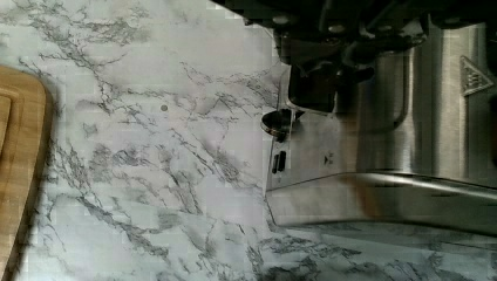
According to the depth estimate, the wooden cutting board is 28.6cm from the camera.
